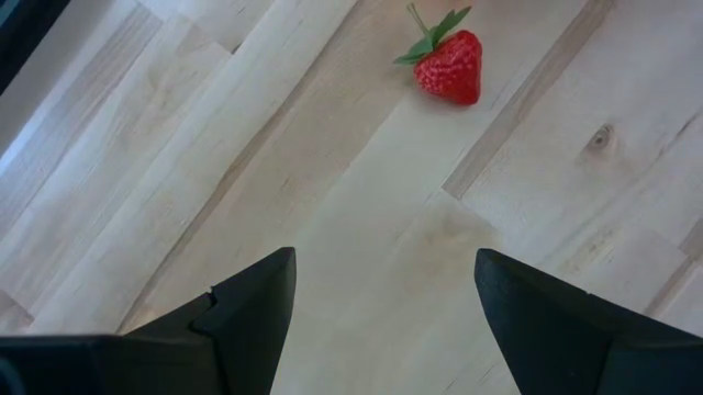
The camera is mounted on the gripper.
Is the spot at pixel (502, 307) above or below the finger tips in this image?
The spot at pixel (502, 307) appears below the finger tips in the image.

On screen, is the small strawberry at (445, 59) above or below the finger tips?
The small strawberry at (445, 59) appears above the finger tips in the picture.

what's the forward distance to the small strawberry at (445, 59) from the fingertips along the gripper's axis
7.3 centimetres or so.

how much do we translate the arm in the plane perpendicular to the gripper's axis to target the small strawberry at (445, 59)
Move 3.0 centimetres right and 6.1 centimetres up to align with the small strawberry at (445, 59).

